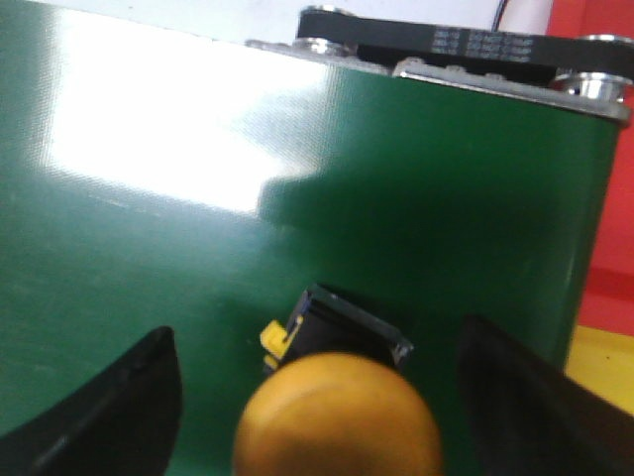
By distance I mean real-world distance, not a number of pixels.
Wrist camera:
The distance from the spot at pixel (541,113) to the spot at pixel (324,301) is 4 inches.
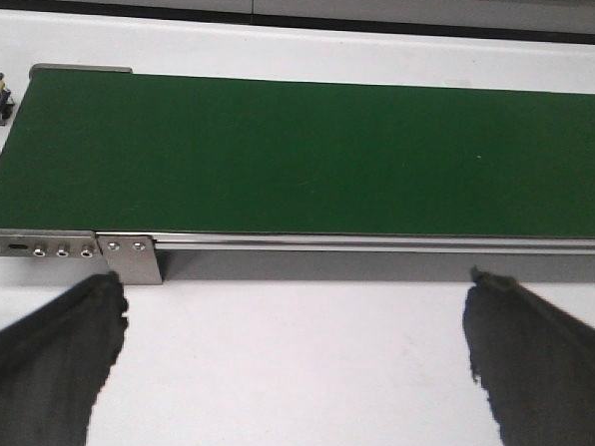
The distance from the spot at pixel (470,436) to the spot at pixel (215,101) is 12 inches.
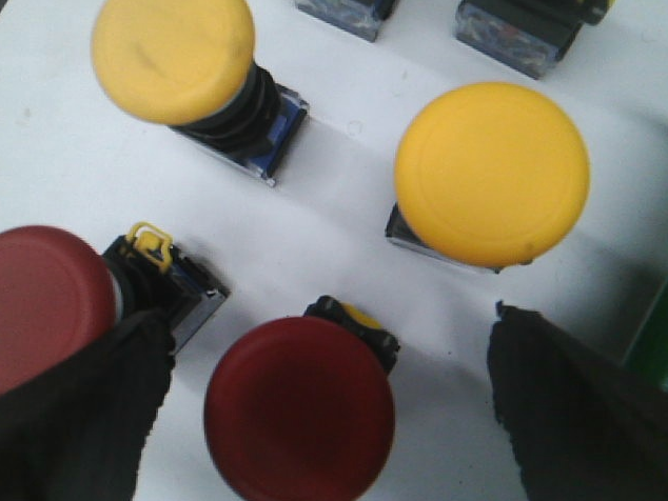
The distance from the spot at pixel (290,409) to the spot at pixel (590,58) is 6 inches.
